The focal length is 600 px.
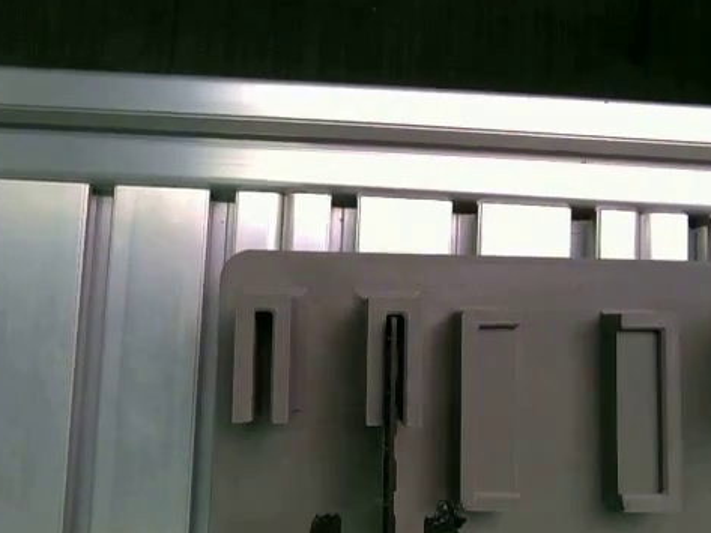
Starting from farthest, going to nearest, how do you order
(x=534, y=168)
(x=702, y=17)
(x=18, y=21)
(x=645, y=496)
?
(x=702, y=17), (x=18, y=21), (x=534, y=168), (x=645, y=496)

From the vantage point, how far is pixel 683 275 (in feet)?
0.631

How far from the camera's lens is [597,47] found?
106.0 centimetres

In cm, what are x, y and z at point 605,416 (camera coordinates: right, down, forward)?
(7.7, 4.6, 18.4)

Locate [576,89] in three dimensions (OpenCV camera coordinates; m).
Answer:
(0.383, -0.308, 1.049)

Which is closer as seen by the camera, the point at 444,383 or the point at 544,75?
the point at 444,383

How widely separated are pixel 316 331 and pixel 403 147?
2.65 inches

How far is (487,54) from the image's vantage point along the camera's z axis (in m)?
1.044

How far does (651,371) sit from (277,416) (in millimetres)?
112

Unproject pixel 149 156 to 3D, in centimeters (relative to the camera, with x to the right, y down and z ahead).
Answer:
(-6.7, -3.6, 19.2)

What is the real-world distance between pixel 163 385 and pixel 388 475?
0.076m

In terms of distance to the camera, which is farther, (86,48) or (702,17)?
(702,17)

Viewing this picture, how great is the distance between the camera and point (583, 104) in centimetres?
20.1

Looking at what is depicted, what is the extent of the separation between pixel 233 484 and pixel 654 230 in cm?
15.9

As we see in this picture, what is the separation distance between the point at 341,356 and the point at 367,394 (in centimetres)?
2.3

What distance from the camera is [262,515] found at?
0.179 meters

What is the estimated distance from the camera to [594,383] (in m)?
0.187

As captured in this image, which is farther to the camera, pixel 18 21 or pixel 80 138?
pixel 18 21

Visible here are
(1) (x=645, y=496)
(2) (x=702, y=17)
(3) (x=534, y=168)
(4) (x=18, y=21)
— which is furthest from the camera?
(2) (x=702, y=17)

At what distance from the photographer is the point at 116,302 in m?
0.188

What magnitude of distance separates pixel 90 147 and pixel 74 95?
1.8cm

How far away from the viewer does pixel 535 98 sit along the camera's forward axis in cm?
20.1

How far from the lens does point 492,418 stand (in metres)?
0.175
